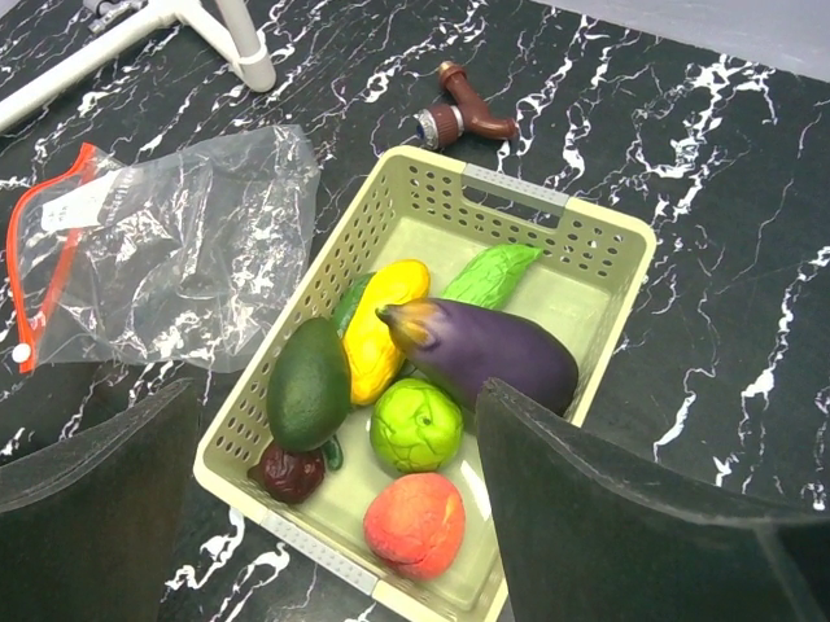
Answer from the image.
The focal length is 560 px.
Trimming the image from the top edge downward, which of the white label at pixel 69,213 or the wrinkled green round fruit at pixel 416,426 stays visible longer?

the wrinkled green round fruit

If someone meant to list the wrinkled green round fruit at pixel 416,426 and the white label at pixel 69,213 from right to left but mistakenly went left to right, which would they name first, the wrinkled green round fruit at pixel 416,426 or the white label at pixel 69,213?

the white label

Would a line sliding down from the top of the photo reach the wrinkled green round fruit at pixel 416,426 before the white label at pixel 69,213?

no

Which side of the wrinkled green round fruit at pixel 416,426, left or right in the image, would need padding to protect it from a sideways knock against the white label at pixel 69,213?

left

